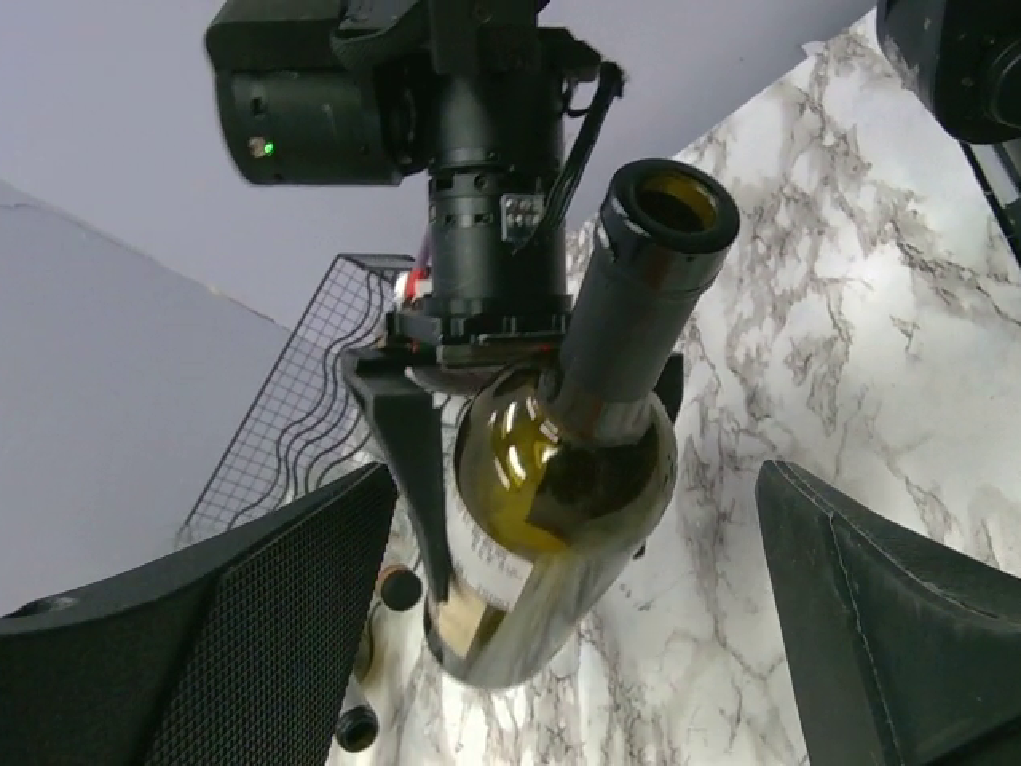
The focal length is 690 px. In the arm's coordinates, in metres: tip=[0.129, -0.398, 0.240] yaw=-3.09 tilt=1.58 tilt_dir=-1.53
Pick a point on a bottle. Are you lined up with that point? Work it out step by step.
Bottle: at (565, 439)
Going straight down, the gripper lands at: (977, 702)
Gap right in the image ≈ -0.027 m
Gap up in the image ≈ 0.035 m
Image right, in the arm's axes = (cos(yaw), sin(yaw)) = (cos(-3.09), sin(-3.09)) = (-0.999, -0.052)
Image up, in the arm's axes = (-sin(yaw), cos(yaw)) = (0.052, -0.999)
Move = gap right · image right + gap up · image up = -0.027 · (-0.999, -0.052) + 0.035 · (0.052, -0.999) = (0.029, -0.034) m
New position = tip + move = (0.129, -0.398) + (0.029, -0.034) = (0.158, -0.432) m
Length of the move = √(0.029² + (-0.034)²) = 0.045 m
Lined up (within 0.02 m)? 0.045 ≥ 0.02, so no
